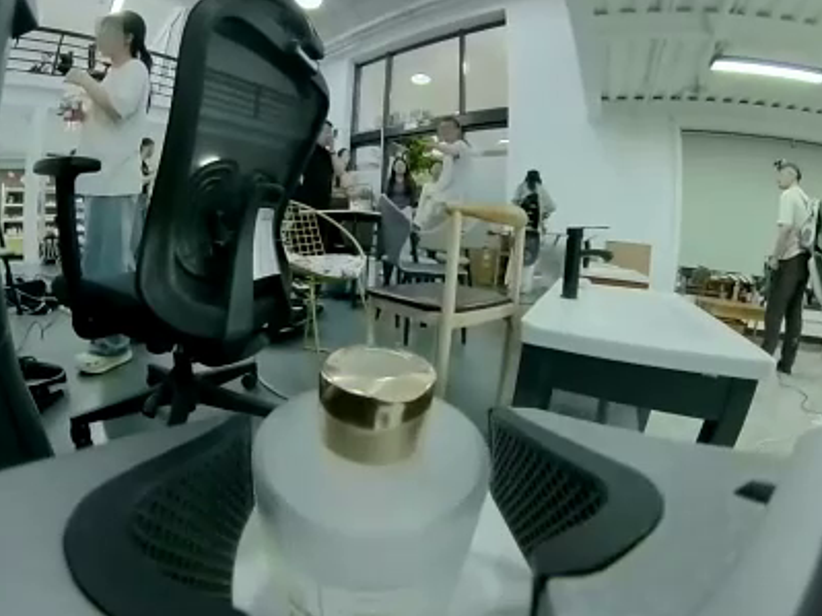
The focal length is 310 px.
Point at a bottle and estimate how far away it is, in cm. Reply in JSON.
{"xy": [369, 474], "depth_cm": 6.2}
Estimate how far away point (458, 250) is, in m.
0.74
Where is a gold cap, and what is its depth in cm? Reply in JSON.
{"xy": [378, 417], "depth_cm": 6.1}
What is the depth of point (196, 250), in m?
0.57
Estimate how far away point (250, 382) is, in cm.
110.2
